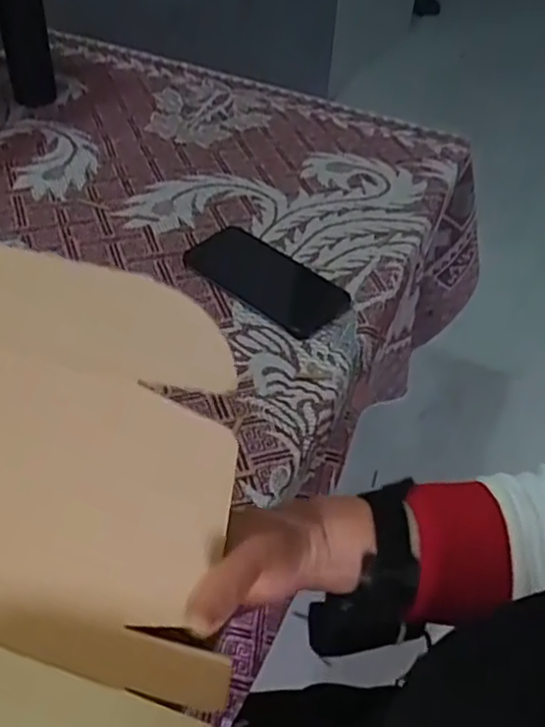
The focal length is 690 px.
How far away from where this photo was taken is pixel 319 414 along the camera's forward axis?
572 mm

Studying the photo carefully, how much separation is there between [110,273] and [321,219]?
0.510m

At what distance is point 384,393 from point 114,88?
57.1 centimetres

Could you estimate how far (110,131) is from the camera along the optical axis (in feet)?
2.830

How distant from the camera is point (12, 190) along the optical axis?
76.4cm

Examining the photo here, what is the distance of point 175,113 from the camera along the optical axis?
904 mm

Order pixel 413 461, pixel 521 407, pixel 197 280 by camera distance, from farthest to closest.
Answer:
1. pixel 521 407
2. pixel 413 461
3. pixel 197 280

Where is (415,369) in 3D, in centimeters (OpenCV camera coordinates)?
(30.9, 1.4, 149.8)

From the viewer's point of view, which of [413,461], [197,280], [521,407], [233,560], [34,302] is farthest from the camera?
[521,407]

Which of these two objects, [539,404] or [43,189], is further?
[539,404]

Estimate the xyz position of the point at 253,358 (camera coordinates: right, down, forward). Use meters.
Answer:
(-0.016, -0.005, 0.608)

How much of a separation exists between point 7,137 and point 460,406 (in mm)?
1147

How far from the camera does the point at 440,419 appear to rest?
157.5cm

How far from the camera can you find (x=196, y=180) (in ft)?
2.585

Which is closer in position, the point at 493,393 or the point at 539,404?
the point at 493,393

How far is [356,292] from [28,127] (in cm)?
46.8

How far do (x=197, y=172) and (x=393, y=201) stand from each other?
0.227 metres

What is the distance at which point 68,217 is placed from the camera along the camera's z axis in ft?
2.386

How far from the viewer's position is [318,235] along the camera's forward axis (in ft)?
2.436

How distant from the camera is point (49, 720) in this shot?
469 mm

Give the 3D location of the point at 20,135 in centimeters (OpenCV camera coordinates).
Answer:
(-30.3, -27.4, 82.8)

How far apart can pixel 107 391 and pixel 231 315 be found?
0.339 m

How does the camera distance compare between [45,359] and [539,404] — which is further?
[539,404]
